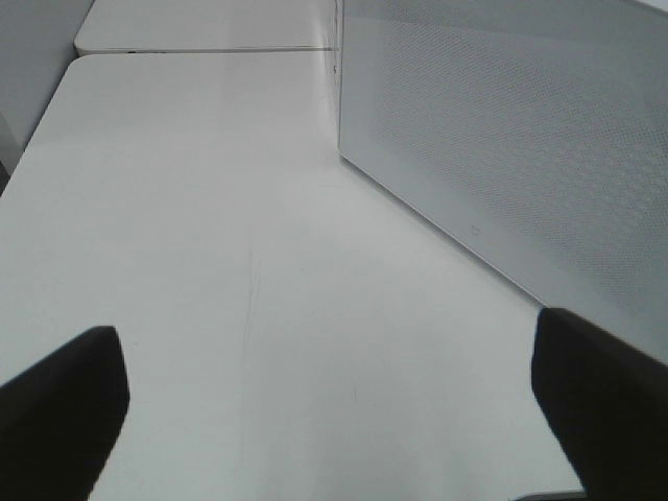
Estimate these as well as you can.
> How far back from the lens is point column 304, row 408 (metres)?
approximately 0.371 metres
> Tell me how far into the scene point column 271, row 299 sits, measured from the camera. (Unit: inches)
approximately 17.1 inches
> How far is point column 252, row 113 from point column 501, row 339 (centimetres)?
approximately 37.8 centimetres
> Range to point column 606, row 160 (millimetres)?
approximately 317 millimetres
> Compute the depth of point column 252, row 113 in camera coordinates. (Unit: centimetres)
approximately 61.0 centimetres
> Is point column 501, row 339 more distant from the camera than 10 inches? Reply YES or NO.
YES
